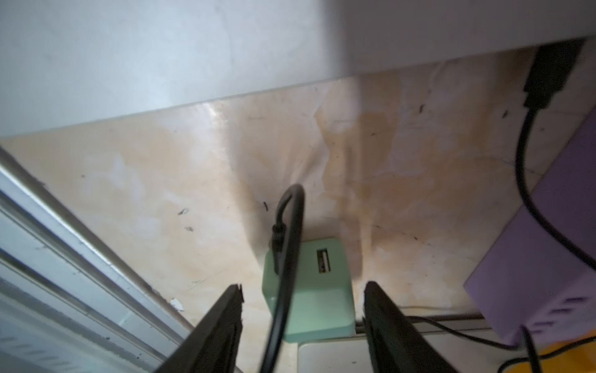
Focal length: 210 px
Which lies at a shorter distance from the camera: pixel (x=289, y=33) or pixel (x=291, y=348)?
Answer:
pixel (x=289, y=33)
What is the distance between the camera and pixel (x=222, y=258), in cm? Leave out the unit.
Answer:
11.4
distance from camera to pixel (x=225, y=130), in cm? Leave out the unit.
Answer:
7.5
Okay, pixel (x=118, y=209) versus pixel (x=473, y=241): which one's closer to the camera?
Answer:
pixel (x=118, y=209)
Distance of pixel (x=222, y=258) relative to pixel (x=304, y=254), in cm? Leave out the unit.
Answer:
4.8
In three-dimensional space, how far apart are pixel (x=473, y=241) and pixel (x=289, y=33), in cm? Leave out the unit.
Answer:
13.4
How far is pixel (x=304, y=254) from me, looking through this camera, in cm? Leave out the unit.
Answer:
10.0
